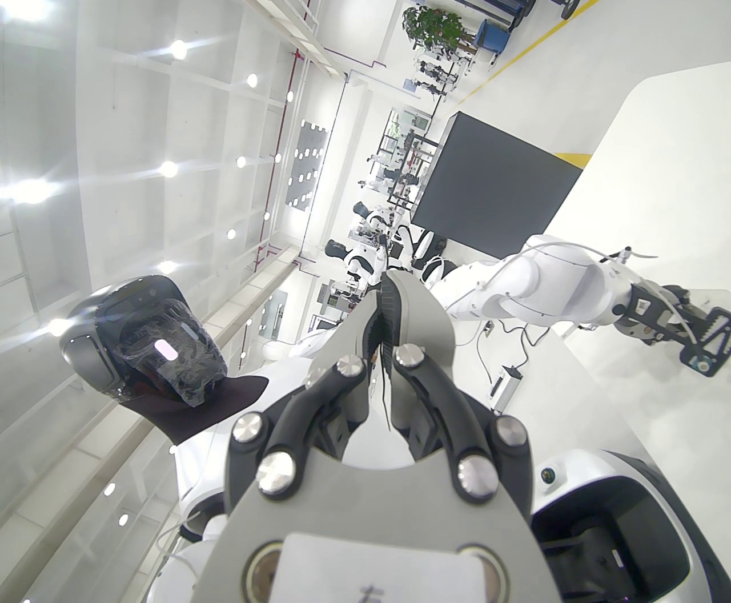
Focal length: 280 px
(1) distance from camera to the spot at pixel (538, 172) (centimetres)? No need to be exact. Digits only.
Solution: 166
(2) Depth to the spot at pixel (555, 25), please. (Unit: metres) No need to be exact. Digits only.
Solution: 2.94
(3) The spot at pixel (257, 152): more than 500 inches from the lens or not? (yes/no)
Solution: no
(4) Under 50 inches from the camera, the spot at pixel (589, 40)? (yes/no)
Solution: no
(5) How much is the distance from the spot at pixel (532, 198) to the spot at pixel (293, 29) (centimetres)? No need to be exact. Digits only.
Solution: 576
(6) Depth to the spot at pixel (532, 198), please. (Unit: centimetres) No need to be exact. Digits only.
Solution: 174
